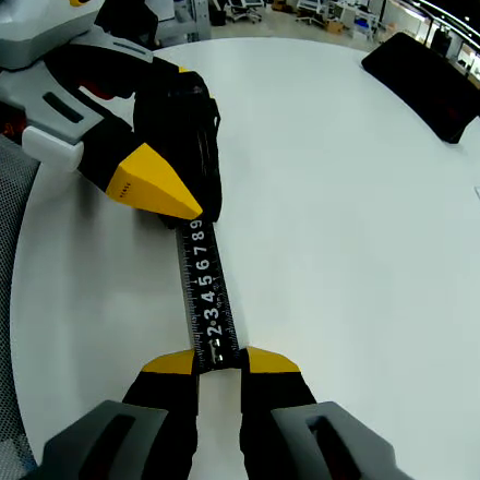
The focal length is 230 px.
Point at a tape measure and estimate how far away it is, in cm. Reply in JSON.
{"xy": [216, 349], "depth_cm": 10.7}
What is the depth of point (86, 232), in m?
0.17
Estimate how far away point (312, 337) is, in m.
0.13
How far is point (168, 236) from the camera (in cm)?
16.6
